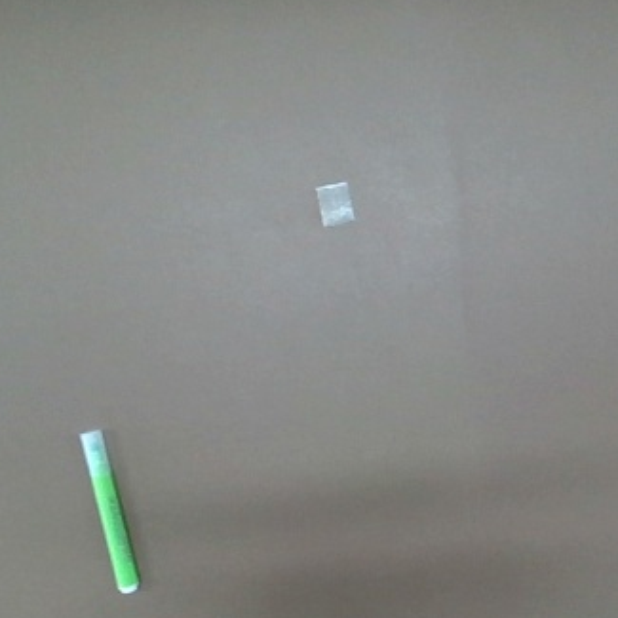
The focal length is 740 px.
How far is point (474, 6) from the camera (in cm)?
54.2
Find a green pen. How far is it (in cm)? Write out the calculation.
Location: (113, 512)
Opposite edges: (90, 430), (130, 593)
Apparent size = √((130 - 90)² + (593 - 430)²) = 168 px
Real size ≈ 13.3 cm
Depth = focal length · real size / apparent size = 740 · 13.3 / 168 = 58.6 cm
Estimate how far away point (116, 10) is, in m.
0.543
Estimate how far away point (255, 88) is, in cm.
55.0
